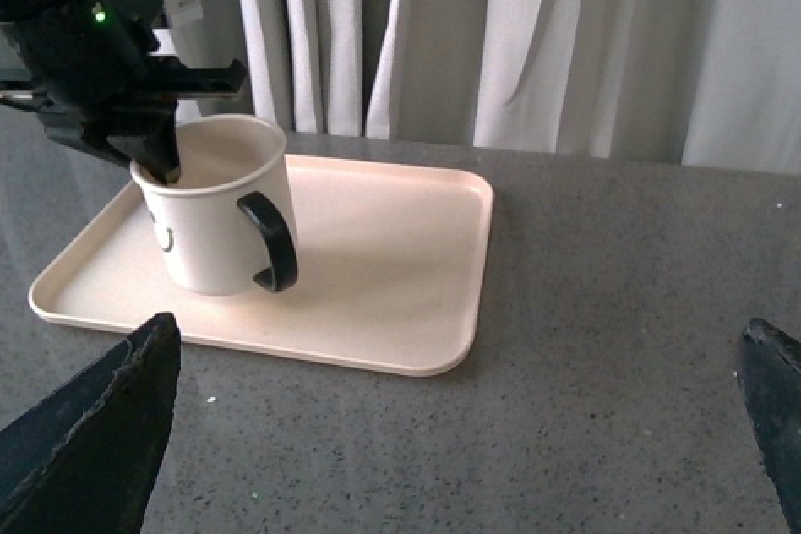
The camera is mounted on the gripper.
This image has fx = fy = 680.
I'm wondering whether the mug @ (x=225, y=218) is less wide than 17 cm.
yes
